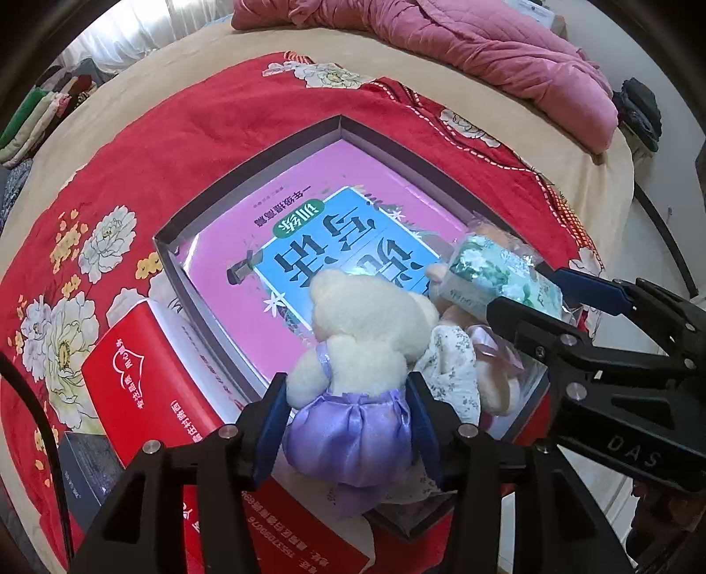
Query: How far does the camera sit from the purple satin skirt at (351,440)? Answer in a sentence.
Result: The depth is 3 inches.
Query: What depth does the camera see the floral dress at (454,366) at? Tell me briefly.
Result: Looks like 4 inches.
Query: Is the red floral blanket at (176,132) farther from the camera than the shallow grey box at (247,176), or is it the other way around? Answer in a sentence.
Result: The more distant is the red floral blanket.
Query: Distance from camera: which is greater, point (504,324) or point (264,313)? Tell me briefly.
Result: Probably point (264,313).
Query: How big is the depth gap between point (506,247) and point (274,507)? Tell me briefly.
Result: Around 3 inches deeper.
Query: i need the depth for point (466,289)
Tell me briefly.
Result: About 5 inches from the camera.
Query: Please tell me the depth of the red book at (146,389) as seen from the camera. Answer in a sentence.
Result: I'd say 4 inches.
